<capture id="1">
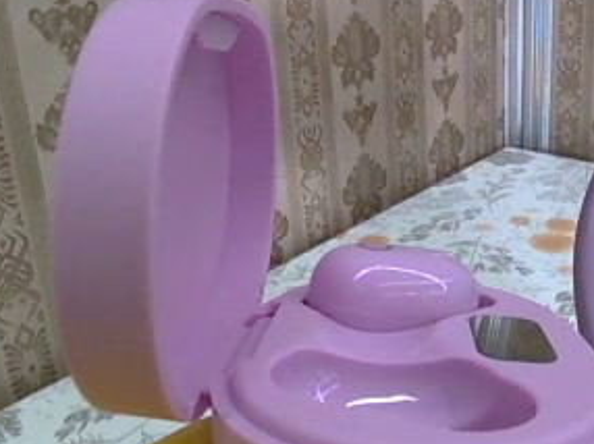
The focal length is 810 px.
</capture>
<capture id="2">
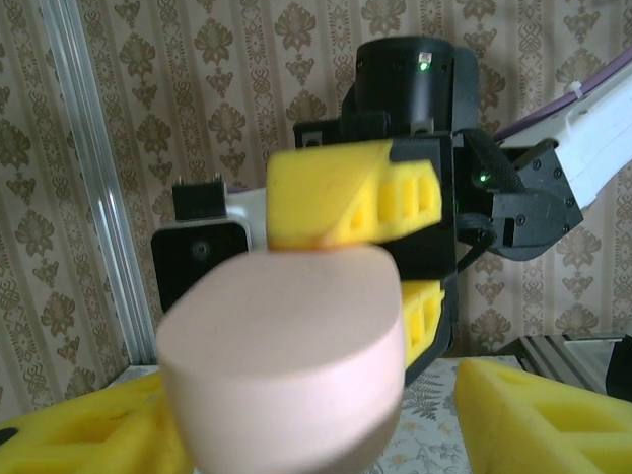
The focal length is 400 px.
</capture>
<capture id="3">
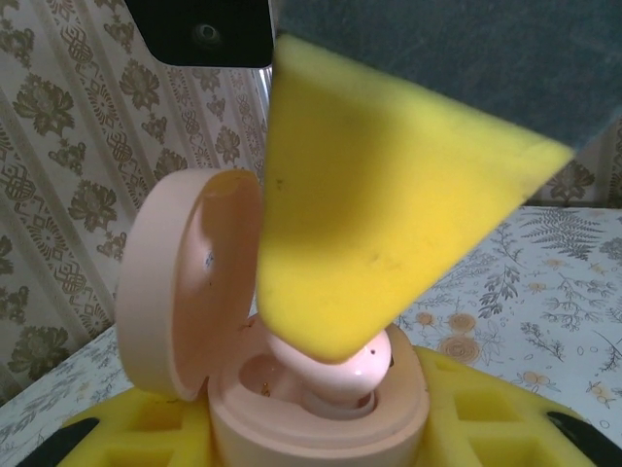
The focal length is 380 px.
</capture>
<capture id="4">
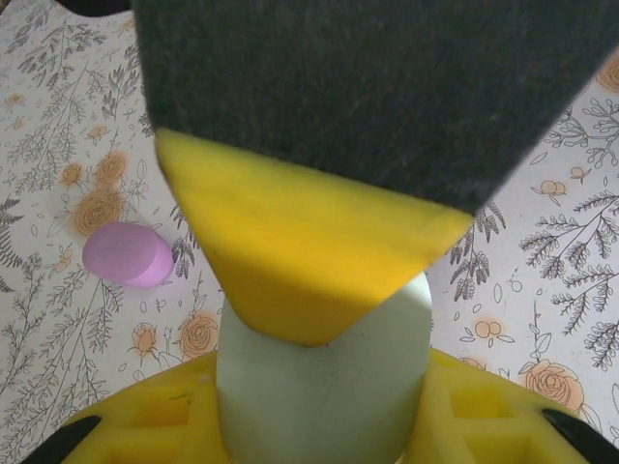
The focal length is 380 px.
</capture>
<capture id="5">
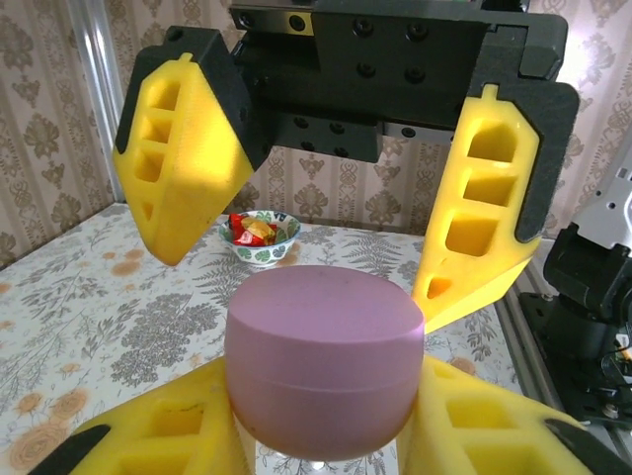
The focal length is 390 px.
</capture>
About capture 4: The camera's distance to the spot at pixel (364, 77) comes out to 3.6 centimetres.
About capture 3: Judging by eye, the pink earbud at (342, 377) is 5.6 centimetres from the camera.
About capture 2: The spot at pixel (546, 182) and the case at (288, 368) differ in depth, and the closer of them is the case at (288, 368).
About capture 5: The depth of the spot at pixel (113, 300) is 50.5 centimetres.
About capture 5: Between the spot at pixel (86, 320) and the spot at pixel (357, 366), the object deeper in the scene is the spot at pixel (86, 320).
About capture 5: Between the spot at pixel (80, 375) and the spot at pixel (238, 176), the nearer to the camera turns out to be the spot at pixel (238, 176).
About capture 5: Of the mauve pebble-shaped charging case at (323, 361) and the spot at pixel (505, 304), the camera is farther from the spot at pixel (505, 304).
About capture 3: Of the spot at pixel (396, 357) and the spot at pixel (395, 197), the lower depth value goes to the spot at pixel (395, 197).
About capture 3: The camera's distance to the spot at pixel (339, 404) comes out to 6.0 centimetres.
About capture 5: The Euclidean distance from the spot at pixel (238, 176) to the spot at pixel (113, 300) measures 43.4 centimetres.
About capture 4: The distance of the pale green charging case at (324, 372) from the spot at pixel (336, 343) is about 0.6 centimetres.
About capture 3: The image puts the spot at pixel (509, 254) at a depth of 49.9 centimetres.
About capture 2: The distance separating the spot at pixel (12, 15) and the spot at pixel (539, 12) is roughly 79.6 centimetres.
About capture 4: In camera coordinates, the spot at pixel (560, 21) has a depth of 3.3 centimetres.
